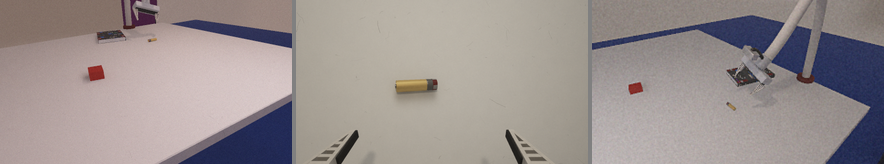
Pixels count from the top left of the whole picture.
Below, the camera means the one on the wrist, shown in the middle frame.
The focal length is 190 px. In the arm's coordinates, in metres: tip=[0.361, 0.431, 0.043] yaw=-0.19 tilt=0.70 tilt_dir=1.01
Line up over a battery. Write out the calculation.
Battery: at (415, 85)
Spot straight below the gripper: (414, 133)
Error right in the picture ≈ -0.001 m
Error up in the picture ≈ 0.055 m
Picture right, in the arm's axes = (cos(yaw), sin(yaw)) = (cos(-0.19), sin(-0.19)) = (0.982, -0.189)
Picture up, in the arm's axes = (-sin(yaw), cos(yaw)) = (0.189, 0.982)
Move = error right · picture right + error up · picture up = -0.001 · (0.982, -0.189) + 0.055 · (0.189, 0.982) = (0.009, 0.054) m
Target = tip + move = (0.361, 0.431) + (0.009, 0.054) = (0.370, 0.485) m
Length of the move = √(0.009² + 0.054²) = 0.055 m
Lined up already (within 0.02 m)? 0.055 ≥ 0.02, so no
